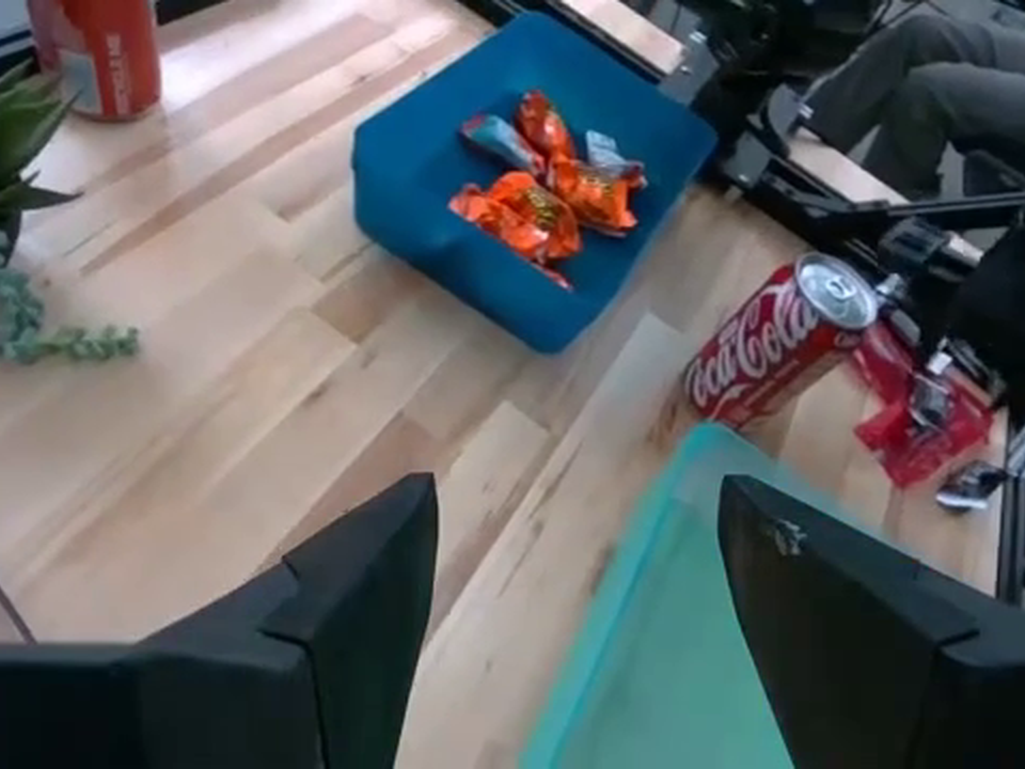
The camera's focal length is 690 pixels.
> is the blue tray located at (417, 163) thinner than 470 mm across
Yes
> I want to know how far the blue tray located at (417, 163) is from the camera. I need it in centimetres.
51.0
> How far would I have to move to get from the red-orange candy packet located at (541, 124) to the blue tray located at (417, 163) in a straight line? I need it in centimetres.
11.3
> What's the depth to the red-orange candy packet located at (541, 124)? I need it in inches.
21.9
